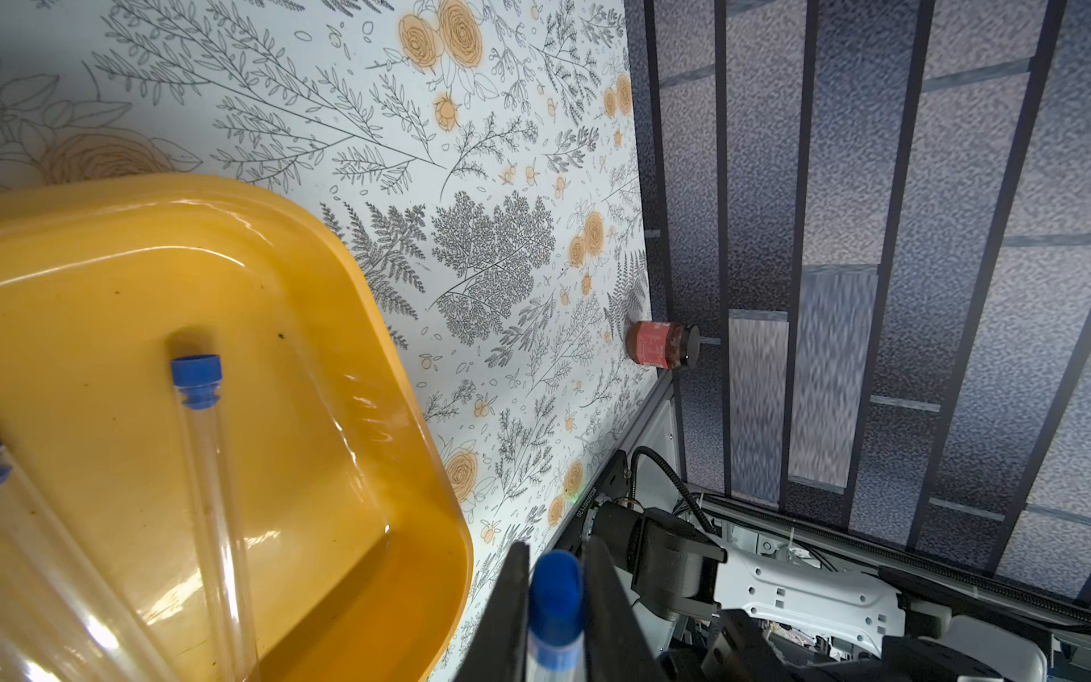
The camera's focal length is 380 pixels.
[INFO] nearer the camera, the yellow tray at <149, 268> or the small can at <661, 344>: yellow tray
[INFO] the blue cap at <554, 614> range from camera (cm): 8
[INFO] the small can at <661, 344> major axis length (cm): 9
[INFO] real distance the blue cap at <554, 614> to the small can at <661, 344> (cm): 43
[INFO] width (the small can at <661, 344>) (cm): 5
